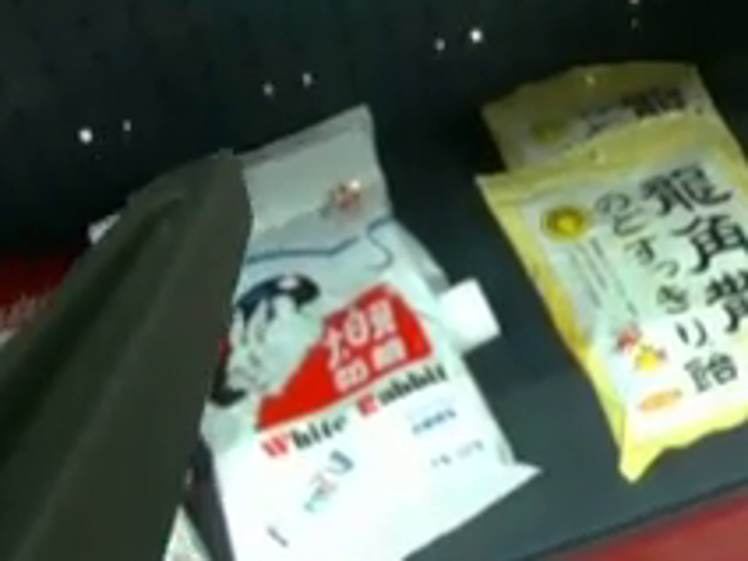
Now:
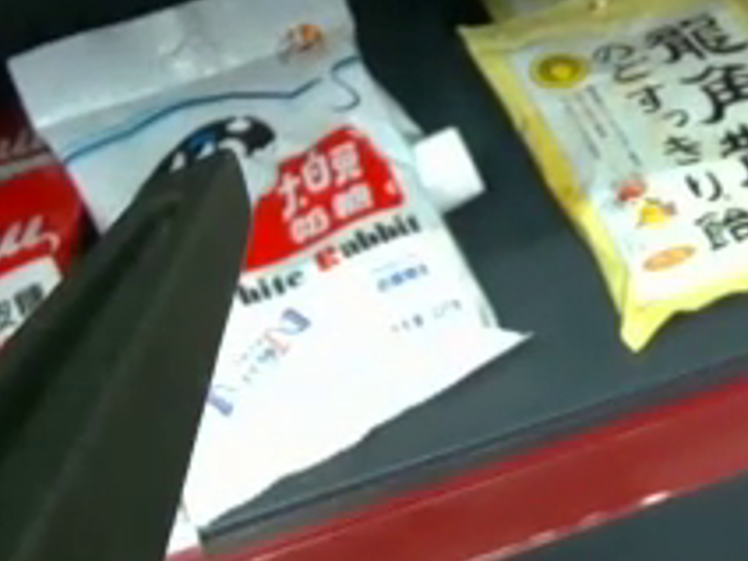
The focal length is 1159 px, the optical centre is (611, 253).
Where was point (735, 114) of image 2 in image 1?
[719, 263]
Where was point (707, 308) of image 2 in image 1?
[694, 444]
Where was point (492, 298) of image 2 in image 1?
[509, 436]
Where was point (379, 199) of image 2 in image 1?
[411, 351]
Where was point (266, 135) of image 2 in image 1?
[312, 291]
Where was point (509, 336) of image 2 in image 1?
[525, 470]
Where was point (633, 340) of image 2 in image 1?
[630, 473]
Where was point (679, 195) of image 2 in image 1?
[669, 342]
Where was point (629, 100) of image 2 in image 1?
[626, 252]
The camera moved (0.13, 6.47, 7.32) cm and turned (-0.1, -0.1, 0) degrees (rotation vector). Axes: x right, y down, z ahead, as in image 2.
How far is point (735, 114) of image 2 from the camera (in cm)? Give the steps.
In image 1: (719, 263)
Lens distortion: small
With the camera's turn undone = (719, 263) rotated by (0.1, 0.1, 0) degrees = (721, 261)
Shift in y = 261 - 114 = 147 px
Pixels from centre = 261 - 253 = 8 px
Depth = (focal length * move down - pixels from centre * move ahead) / shift = (1159 * 6.47 - 8 * 7.32) / 147 = (7498.73 - 58.56) / 147 = 7440.17 / 147 = 50.6 cm
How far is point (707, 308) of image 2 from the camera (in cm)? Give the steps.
In image 1: (694, 444)
Lens distortion: small
With the camera's turn undone = (694, 444) rotated by (0.1, 0.1, 0) degrees = (696, 442)
Shift in y = 442 - 308 = 134 px
Pixels from centre = 442 - 253 = 189 px
Depth = (focal length * move down - pixels from centre * move ahead) / shift = (1159 * 6.47 - 189 * 7.32) / 134 = (7498.73 - 1383.48) / 134 = 6115.25 / 134 = 45.6 cm
